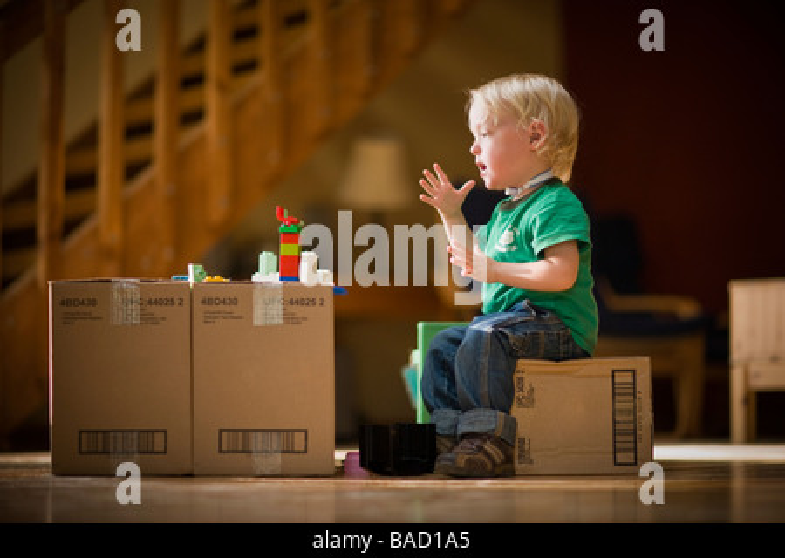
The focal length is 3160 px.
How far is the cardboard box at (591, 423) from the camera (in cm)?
518.8
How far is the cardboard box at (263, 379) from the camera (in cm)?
512.2
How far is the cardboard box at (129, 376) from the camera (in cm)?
511.9
